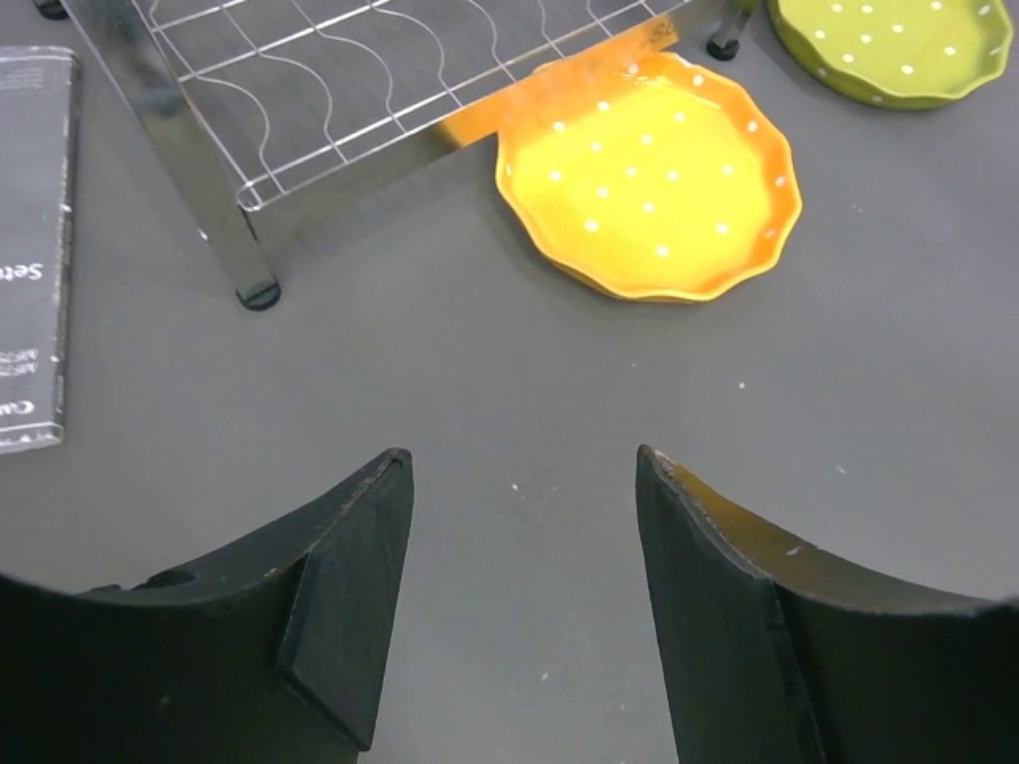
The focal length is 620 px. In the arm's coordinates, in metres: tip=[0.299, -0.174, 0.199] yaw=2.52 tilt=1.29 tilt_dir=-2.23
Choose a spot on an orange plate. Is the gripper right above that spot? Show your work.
Orange plate: at (652, 183)
Where the gripper would land: (488, 566)
Gap right in the image ≈ 0.100 m
Gap up in the image ≈ 0.238 m
Image right, in the arm's axes = (cos(yaw), sin(yaw)) = (cos(2.52), sin(2.52)) = (-0.813, 0.582)
Image up, in the arm's axes = (-sin(yaw), cos(yaw)) = (-0.582, -0.813)
Move = gap right · image right + gap up · image up = 0.100 · (-0.813, 0.582) + 0.238 · (-0.582, -0.813) = (-0.220, -0.135) m
Goal = tip + move = (0.299, -0.174) + (-0.220, -0.135) = (0.079, -0.309) m
Distance to move = √((-0.220)² + (-0.135)²) = 0.258 m
Lined up (within 0.02 m)? 0.258 ≥ 0.02, so no
